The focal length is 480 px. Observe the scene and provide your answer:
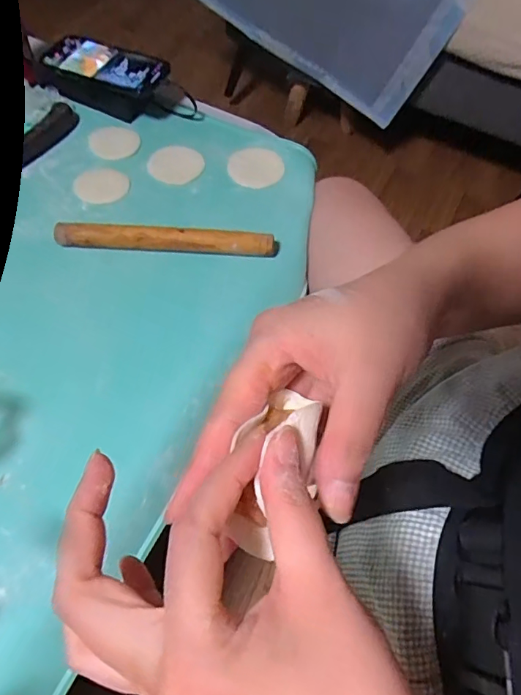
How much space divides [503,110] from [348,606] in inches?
48.71

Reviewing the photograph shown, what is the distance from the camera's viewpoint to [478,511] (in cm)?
26.6

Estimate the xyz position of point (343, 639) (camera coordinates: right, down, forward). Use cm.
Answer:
(2.5, 8.8, 14.6)

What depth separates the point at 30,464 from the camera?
43.1cm

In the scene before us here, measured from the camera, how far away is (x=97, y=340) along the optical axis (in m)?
0.495

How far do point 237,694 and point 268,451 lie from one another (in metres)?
0.073

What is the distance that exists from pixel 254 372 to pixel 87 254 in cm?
41.0

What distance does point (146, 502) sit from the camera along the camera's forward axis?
43.0cm

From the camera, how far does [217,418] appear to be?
19.5cm

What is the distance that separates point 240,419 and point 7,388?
358mm

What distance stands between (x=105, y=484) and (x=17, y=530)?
0.281 metres

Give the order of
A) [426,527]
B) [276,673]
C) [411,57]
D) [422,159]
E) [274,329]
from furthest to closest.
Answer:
[422,159]
[411,57]
[426,527]
[274,329]
[276,673]

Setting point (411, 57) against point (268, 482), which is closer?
point (268, 482)

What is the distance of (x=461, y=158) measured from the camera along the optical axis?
1.288 meters

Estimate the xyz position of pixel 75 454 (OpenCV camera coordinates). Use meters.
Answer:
(-0.167, 0.097, 0.437)

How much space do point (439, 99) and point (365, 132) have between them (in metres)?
0.232

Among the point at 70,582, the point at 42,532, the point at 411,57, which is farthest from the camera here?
the point at 411,57

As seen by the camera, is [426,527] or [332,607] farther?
[426,527]

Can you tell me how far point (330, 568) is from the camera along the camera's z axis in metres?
0.158

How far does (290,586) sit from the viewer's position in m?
0.155

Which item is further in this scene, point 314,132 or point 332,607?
point 314,132

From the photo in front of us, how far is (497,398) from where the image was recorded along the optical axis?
1.115 feet

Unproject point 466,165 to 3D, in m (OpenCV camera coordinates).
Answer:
(0.556, -0.491, 1.304)
